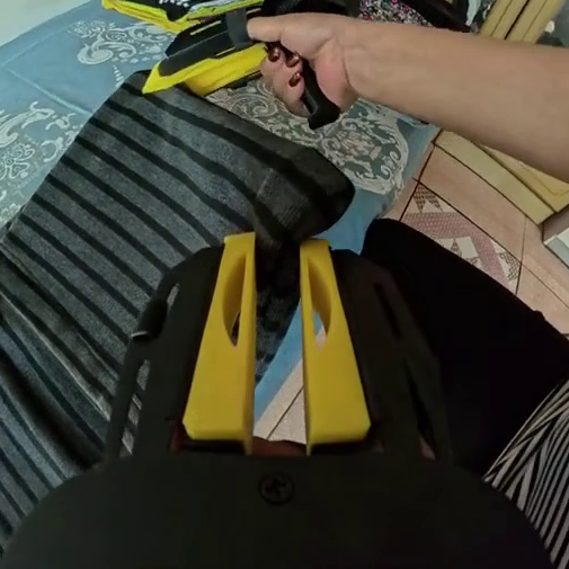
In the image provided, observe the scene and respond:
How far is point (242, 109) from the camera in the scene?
1.910 ft

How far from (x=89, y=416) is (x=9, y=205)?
0.392m

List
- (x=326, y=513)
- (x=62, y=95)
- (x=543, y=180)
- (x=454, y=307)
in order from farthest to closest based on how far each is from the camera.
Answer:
(x=543, y=180)
(x=62, y=95)
(x=454, y=307)
(x=326, y=513)

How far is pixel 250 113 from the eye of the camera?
58.4cm

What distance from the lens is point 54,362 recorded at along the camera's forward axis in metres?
0.329

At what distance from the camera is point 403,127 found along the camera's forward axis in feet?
2.159

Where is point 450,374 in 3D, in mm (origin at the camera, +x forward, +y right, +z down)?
(362, 207, 116)

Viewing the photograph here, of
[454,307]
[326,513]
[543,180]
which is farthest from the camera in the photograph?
[543,180]

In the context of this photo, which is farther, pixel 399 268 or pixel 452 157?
pixel 452 157

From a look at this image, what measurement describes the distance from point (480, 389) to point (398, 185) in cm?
43.7

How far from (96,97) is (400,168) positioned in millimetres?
680

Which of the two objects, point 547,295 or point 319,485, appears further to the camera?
point 547,295

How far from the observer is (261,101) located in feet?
1.980

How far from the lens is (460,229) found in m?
1.461

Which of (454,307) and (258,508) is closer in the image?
(258,508)

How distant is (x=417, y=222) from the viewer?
1.394 metres

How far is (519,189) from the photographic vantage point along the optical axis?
1.580 m

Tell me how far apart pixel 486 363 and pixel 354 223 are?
1.022 ft

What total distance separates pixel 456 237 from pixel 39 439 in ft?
5.491

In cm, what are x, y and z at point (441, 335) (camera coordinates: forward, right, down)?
(39.5, 20.9, 7.1)

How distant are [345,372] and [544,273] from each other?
2.112 m

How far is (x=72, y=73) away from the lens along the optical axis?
551 mm

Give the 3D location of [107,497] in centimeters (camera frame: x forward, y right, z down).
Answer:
(4.7, -3.3, 4.1)
